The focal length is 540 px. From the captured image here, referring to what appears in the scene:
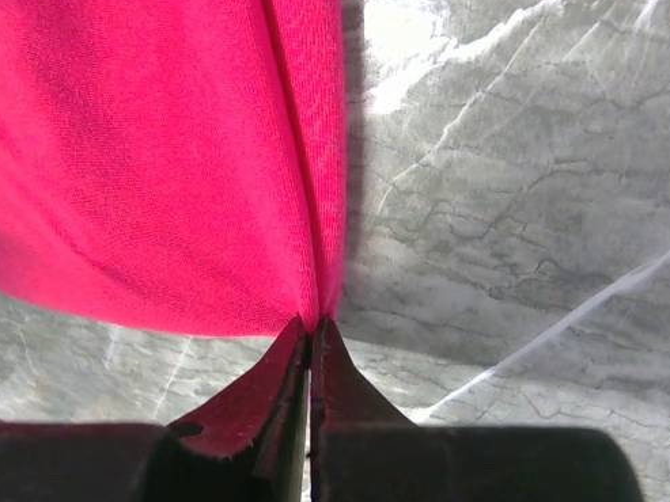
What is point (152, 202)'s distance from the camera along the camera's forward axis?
13.1 centimetres

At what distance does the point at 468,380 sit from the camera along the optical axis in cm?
14.3

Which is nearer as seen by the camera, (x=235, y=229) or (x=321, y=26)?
(x=321, y=26)

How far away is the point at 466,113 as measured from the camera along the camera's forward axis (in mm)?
96

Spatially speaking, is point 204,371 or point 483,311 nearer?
point 483,311

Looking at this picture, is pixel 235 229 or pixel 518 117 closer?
pixel 518 117

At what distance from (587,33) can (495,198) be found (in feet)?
0.11

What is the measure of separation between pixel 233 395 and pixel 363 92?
60 millimetres

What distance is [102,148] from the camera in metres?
0.12

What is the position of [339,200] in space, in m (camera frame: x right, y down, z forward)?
(0.001, -0.011, 0.115)

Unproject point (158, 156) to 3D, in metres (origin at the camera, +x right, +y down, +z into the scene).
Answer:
(-0.040, -0.021, 0.122)

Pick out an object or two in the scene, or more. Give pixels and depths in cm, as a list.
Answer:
- shirt [90,144]: 12.4 cm

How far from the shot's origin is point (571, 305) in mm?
114

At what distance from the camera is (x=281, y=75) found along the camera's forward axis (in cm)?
10.0

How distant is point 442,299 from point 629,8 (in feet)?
0.23

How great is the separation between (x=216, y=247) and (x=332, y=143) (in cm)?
4.6

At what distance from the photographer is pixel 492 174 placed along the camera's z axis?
0.334 ft

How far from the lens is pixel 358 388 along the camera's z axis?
9.2 centimetres
